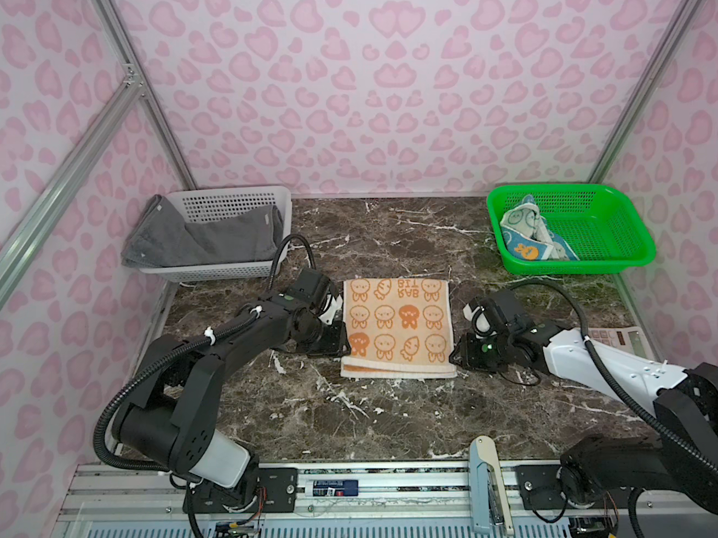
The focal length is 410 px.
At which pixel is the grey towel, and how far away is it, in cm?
(158, 237), 97.7 cm
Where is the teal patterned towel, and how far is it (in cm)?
(527, 236), 106.2 cm
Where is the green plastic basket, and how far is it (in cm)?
(607, 234), 112.3 cm
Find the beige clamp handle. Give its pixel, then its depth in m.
(483, 453), 0.756 m
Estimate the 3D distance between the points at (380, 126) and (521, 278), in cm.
53.8
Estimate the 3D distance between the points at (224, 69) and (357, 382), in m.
0.777
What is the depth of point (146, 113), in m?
1.003
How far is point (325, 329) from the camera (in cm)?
78.8
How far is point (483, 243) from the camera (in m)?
1.119
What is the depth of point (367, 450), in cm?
79.4
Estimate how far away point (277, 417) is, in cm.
83.6
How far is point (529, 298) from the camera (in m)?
1.009
